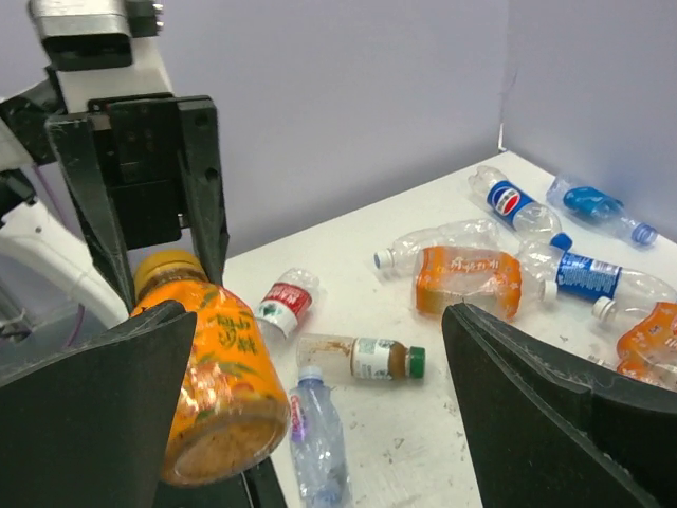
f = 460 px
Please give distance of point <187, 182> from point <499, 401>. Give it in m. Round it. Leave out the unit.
0.22
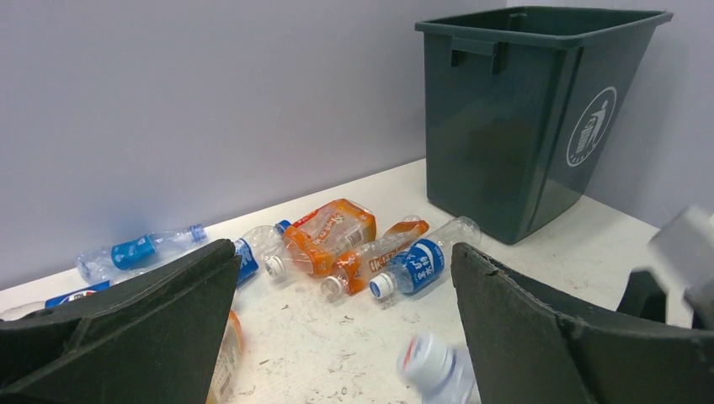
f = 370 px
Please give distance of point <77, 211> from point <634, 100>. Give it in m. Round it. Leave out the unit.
1.02
